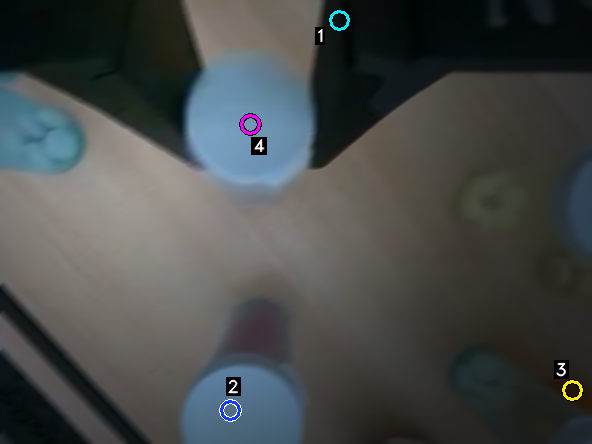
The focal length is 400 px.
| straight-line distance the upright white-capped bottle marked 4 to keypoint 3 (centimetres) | 15.0 |
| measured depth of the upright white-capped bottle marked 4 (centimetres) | 8.2 |
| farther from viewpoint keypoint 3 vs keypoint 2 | keypoint 3 |
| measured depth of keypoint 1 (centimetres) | 8.2 |
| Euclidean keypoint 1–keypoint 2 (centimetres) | 8.2 |
